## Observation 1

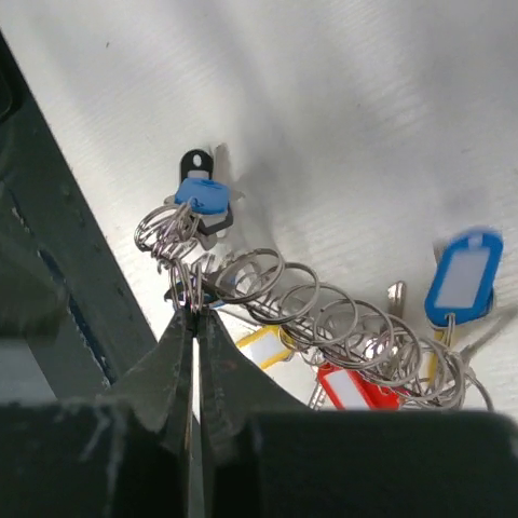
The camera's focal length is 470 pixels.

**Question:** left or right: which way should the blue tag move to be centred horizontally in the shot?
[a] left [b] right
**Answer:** [a]

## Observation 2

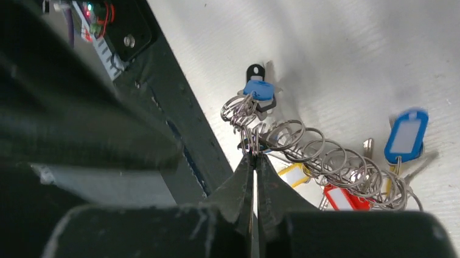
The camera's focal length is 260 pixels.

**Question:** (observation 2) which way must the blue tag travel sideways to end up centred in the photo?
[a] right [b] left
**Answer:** [b]

